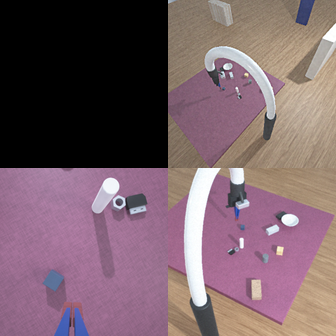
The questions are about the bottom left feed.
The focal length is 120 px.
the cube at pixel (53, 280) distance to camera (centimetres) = 16.4
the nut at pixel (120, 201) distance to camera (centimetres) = 20.0
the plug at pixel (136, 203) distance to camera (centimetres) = 20.0
